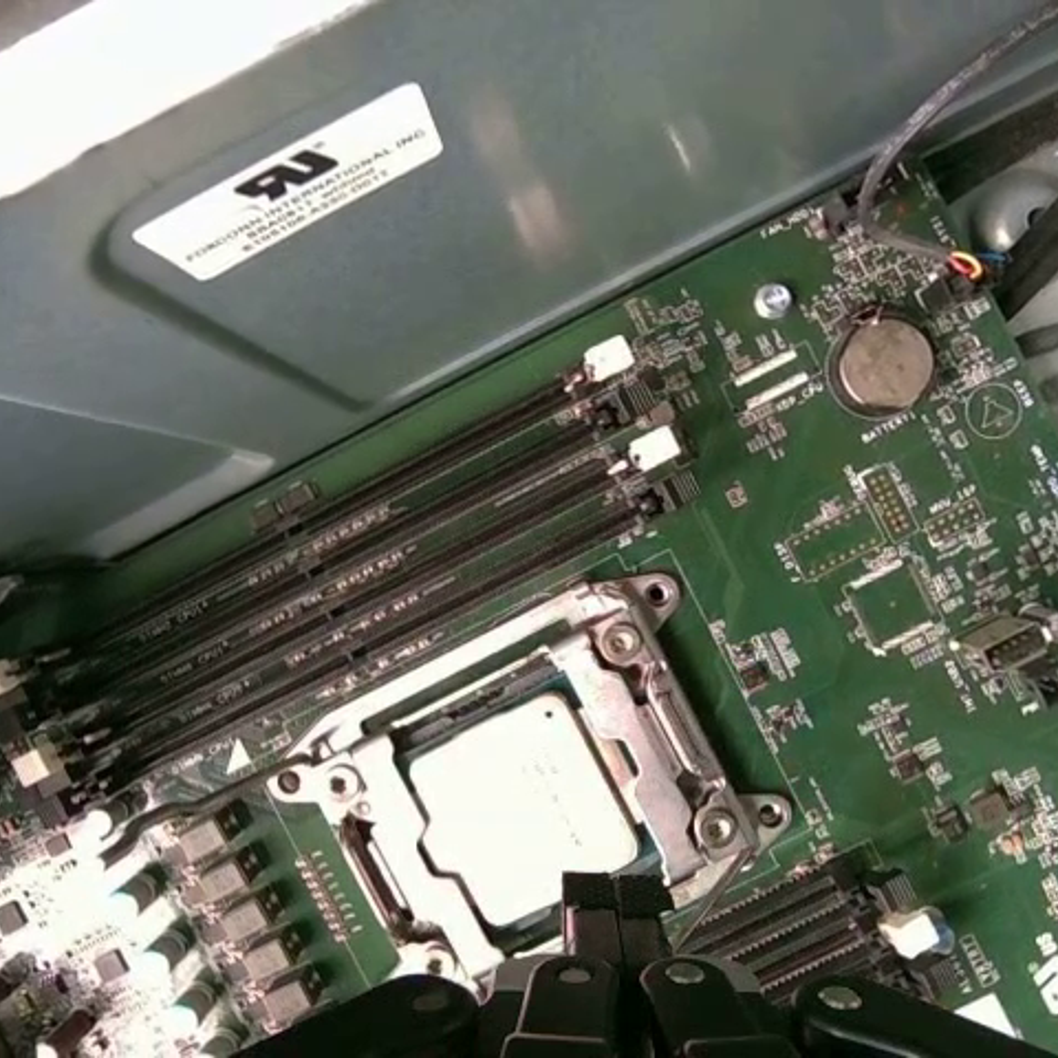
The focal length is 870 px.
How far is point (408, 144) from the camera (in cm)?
8.9
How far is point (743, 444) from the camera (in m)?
0.193
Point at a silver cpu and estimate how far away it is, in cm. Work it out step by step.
Location: (514, 807)
Endpoints: (431, 859), (602, 767)
Size in pixels = sqrt((602 - 431)^2 + (859 - 767)^2) = 194 px
True size: about 4.3 cm
Distance from the camera = focal length * true size / size in pixels = 870 * 4.3 / 194 = 19.3 cm
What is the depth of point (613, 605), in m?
0.191
